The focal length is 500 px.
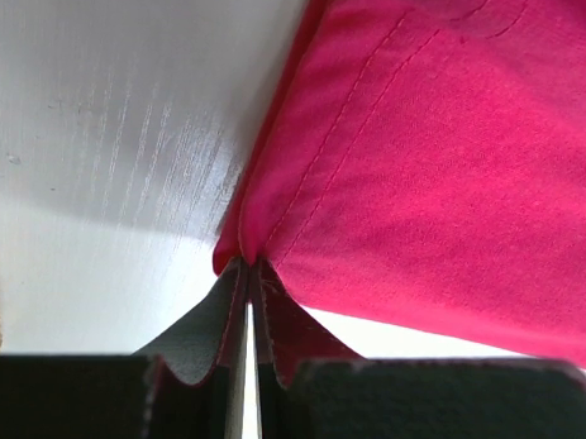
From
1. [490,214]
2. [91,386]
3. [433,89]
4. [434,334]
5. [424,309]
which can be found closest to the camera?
[91,386]

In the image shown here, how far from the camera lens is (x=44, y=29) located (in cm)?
10.6

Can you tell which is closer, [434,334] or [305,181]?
[305,181]

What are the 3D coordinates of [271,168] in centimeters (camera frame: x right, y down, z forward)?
(-0.6, -1.3, 12.7)

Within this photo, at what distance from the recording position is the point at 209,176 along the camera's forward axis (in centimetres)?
13.8

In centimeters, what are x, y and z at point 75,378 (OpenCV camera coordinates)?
(-1.4, 1.0, 3.1)

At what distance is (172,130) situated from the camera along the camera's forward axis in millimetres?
127

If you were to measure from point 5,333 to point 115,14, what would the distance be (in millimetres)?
159

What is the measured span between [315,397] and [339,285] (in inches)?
4.70

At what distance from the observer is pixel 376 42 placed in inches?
4.18

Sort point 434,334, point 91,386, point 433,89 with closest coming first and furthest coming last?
point 91,386 < point 433,89 < point 434,334

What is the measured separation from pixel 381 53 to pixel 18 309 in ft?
0.549

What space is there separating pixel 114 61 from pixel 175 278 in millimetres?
84

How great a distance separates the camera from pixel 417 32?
0.339 feet

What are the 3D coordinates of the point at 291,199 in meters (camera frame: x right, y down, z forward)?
(-0.001, -0.005, 0.134)

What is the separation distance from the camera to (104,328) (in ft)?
0.650

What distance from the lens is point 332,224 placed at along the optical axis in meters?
0.137

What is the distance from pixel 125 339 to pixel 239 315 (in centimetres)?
12.5

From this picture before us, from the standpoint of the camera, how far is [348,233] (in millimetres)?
139

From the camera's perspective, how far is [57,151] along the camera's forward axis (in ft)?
0.432

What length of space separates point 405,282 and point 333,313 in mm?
29

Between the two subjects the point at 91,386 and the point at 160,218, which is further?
the point at 160,218

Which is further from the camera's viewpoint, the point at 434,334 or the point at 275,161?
the point at 434,334
